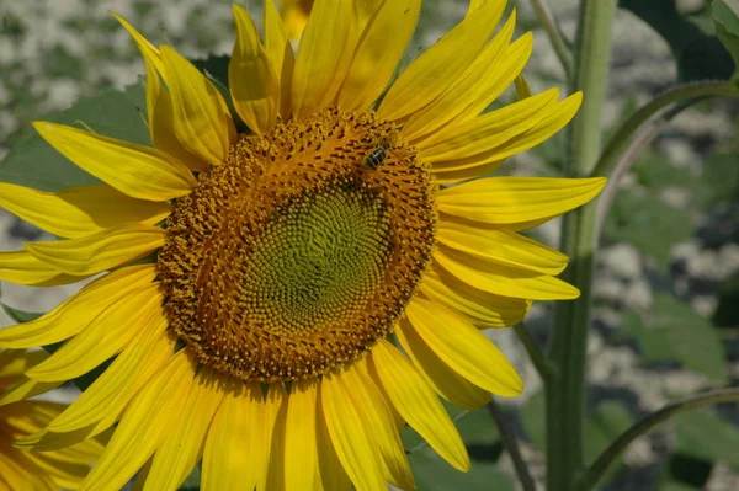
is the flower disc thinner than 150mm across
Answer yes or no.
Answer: Yes.
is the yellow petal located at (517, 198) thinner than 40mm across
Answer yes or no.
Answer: Yes.
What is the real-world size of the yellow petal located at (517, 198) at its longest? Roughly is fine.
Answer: 61mm.
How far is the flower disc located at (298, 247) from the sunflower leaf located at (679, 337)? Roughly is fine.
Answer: 407mm.
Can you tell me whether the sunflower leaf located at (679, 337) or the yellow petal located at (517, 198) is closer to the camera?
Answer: The yellow petal.
